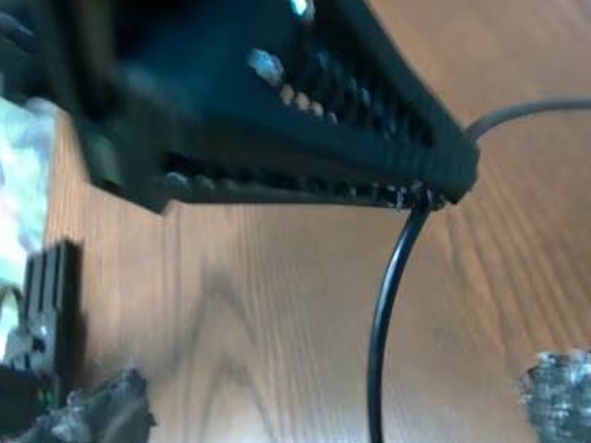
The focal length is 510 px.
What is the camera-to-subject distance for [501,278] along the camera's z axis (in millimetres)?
384

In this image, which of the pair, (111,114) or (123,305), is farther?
(123,305)

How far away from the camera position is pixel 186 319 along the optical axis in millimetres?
502

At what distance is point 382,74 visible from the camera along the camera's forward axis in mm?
128

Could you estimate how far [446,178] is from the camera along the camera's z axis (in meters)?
0.132

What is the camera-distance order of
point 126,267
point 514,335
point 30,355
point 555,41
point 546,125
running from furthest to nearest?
1. point 126,267
2. point 30,355
3. point 555,41
4. point 546,125
5. point 514,335

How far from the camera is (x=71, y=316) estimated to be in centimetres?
56.7

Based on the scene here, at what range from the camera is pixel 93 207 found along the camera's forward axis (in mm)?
669

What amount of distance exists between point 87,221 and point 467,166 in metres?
0.608

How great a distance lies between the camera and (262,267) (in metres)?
0.495

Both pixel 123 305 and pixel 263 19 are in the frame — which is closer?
pixel 263 19

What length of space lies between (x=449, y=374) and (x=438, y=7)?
16.65 inches

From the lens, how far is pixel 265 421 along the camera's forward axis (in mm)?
409

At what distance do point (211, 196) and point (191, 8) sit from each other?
48mm

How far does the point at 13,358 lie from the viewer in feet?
1.744

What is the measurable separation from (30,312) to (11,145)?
496 mm

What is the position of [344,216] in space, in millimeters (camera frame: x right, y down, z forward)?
(47, -4, 482)

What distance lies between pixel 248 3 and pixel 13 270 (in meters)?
1.225

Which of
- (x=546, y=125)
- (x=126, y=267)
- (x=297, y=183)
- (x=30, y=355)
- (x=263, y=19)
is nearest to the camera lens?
(x=263, y=19)

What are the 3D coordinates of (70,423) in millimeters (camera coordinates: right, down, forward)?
(-34, 31, 79)

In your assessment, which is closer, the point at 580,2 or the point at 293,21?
the point at 293,21

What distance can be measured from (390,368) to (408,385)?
0.020 metres

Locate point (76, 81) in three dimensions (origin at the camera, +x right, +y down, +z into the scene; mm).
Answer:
(-43, -28, 104)
